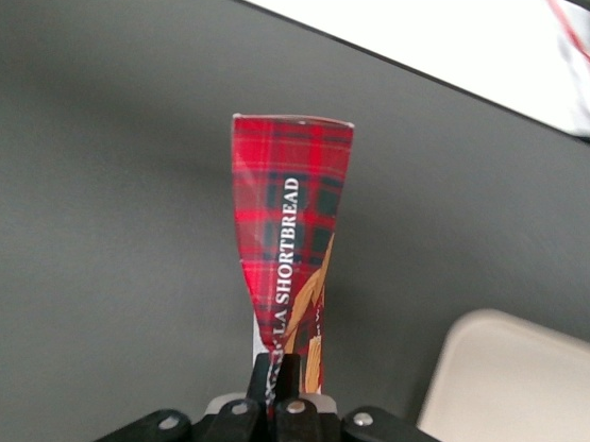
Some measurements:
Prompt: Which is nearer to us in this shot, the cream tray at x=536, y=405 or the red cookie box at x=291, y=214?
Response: The red cookie box.

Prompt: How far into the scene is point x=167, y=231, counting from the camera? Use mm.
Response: Approximately 307 millimetres.

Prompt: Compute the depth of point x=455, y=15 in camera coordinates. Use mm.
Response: Approximately 330 millimetres.

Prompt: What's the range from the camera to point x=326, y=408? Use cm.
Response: Approximately 12.8 centimetres.

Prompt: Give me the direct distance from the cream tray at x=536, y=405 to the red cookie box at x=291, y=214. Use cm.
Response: Approximately 30.3 centimetres.

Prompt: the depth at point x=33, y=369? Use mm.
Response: Approximately 295 millimetres.

